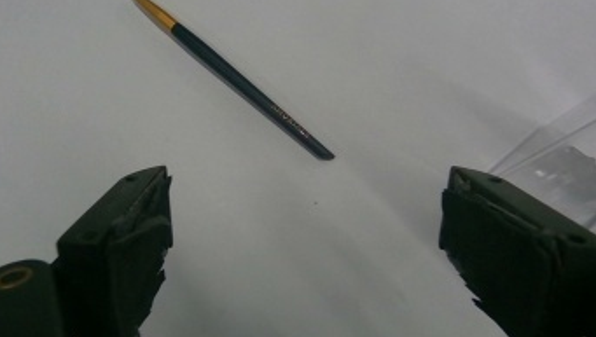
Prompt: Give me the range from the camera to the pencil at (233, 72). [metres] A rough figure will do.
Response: 0.19

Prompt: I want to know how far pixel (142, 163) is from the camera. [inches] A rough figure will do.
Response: 7

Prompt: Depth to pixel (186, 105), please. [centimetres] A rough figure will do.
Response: 19

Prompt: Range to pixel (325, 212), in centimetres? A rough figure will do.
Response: 17

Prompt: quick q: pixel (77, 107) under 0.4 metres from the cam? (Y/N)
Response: Y

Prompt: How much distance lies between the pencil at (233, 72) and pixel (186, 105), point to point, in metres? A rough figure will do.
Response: 0.03

